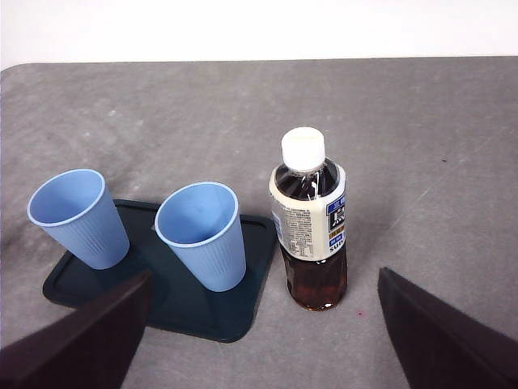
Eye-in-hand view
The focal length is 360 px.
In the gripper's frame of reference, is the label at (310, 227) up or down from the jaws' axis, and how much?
Go 0.054 m down.
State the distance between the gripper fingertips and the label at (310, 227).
0.162 m from the fingertips.
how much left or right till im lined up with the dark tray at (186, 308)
Estimate: 0.087 m to the left.
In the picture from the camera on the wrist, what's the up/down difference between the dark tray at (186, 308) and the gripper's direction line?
0.191 m down in the tool frame.
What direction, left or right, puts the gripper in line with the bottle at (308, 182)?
Going by the photo, right.
